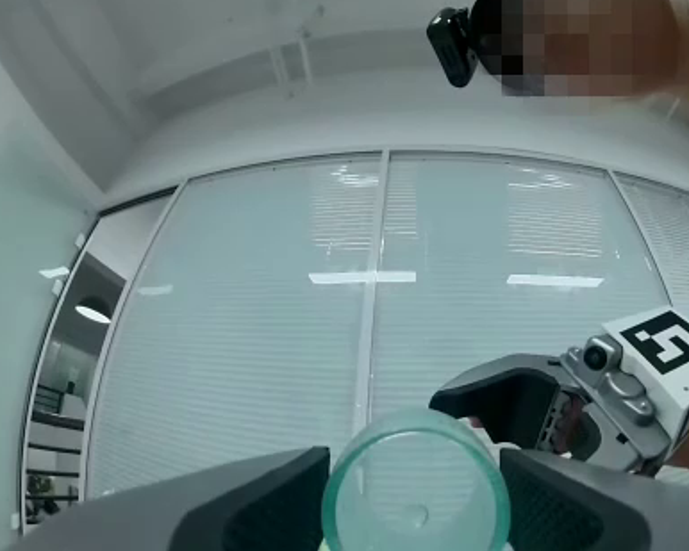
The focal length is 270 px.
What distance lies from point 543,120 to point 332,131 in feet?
3.686

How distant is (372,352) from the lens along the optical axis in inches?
27.98

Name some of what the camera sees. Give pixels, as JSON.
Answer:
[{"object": "cup", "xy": [418, 514]}]

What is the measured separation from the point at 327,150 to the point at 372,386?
41.72 inches

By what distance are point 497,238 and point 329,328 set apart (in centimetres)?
62.8

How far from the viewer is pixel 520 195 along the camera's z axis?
910 mm

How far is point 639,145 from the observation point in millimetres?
966

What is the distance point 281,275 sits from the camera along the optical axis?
0.937 metres

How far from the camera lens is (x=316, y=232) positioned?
100.6 centimetres

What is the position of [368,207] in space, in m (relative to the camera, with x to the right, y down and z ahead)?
(0.084, -0.255, 1.018)

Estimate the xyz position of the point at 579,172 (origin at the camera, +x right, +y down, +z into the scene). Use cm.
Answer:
(102.4, -53.5, 93.1)

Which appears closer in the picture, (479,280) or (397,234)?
(479,280)

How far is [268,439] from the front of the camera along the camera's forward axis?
65.0cm

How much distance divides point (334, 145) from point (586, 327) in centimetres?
126.9

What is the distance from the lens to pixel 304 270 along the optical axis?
92.6cm

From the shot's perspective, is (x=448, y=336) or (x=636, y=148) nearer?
(x=448, y=336)

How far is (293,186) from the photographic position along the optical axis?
3.933ft

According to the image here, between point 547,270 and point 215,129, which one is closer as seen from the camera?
point 547,270
